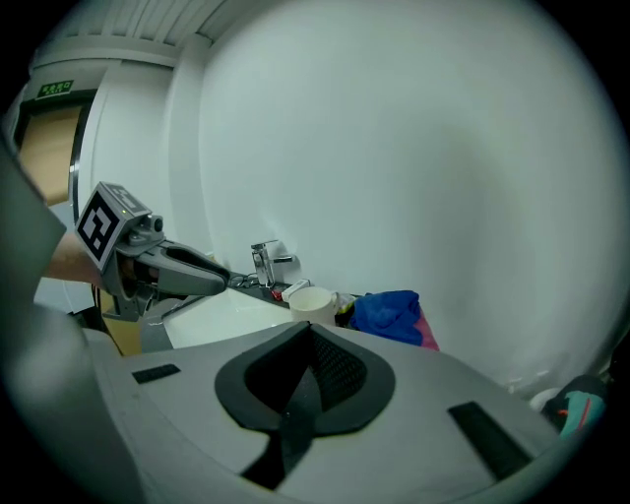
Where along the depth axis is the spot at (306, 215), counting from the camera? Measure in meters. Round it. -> 0.45 meters
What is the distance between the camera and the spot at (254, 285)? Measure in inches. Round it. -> 22 inches
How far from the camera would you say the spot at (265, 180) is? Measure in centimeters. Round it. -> 49 centimeters
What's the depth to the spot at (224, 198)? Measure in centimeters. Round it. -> 64 centimeters
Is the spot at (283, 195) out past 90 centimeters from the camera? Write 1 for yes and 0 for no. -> 0
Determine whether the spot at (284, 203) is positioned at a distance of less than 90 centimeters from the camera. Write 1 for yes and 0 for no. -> 1
